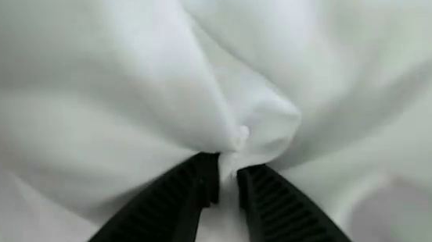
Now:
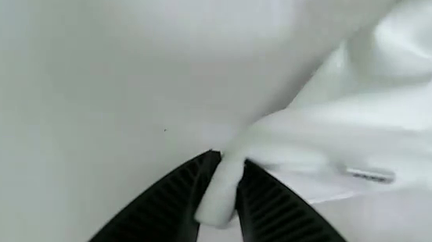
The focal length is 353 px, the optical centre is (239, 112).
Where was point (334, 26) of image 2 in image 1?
out of view
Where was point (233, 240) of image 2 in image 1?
out of view
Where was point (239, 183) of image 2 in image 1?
moved
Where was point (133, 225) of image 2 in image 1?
on the gripper
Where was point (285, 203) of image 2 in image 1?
on the gripper
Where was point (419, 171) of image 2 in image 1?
out of view
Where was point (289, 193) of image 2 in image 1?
on the gripper
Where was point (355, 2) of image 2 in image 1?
out of view
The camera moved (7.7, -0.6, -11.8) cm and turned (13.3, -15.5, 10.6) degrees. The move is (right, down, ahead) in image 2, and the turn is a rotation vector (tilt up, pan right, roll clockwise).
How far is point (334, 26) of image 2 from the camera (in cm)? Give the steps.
Match in image 1: out of view, so can't triangulate
Depth: about 19.4 cm
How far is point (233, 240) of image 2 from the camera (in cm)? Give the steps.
Match in image 1: out of view, so can't triangulate
Depth: about 23.5 cm
